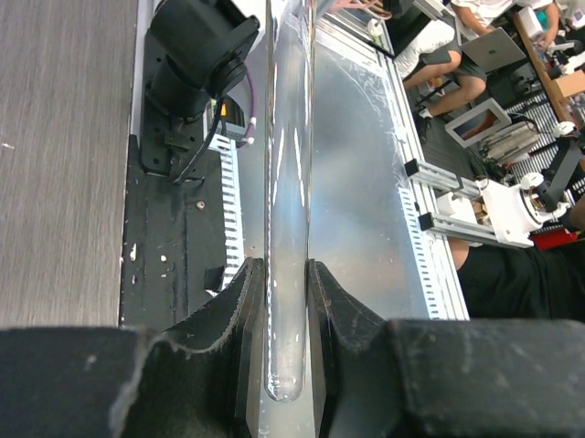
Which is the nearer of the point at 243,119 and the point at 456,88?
the point at 243,119

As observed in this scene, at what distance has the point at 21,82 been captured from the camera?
13.00 inches

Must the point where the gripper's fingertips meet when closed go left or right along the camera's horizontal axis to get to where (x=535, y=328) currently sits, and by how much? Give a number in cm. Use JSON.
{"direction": "right", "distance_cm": 2.7}

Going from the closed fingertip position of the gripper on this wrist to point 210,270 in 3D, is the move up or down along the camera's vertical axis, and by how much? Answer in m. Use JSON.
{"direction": "down", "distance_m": 0.034}

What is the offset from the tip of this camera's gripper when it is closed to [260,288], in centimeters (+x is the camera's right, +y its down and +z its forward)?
(-0.6, 0.1, -4.5)

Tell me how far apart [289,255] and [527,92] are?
3.896 metres

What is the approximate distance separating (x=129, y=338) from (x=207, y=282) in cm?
34.6

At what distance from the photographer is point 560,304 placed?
0.998 m

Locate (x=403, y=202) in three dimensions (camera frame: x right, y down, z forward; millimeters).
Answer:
(204, -35, 664)

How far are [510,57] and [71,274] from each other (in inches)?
108.27

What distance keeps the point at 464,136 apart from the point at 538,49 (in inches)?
35.40

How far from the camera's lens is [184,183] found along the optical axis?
1.289ft

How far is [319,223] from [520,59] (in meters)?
2.531

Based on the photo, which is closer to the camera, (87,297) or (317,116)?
(87,297)

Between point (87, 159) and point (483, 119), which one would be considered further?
point (483, 119)

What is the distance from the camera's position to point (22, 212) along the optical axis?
0.294 metres

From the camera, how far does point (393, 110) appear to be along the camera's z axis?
2.533 ft

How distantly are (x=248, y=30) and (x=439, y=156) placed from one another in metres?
2.807

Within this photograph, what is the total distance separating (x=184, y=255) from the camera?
1.201 ft

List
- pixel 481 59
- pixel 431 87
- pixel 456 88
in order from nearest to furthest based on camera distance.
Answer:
1. pixel 481 59
2. pixel 456 88
3. pixel 431 87

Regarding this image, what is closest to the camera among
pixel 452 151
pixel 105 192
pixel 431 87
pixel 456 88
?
pixel 105 192

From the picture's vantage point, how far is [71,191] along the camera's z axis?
32.3 centimetres

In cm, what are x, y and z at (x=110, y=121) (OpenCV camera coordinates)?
(-19.0, -10.3, 37.0)

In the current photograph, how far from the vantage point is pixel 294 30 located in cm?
13.0

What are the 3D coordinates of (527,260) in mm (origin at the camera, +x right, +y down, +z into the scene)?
(641, 108, 971)

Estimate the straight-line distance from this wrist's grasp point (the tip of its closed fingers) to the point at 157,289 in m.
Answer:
0.231

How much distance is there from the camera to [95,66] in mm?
383
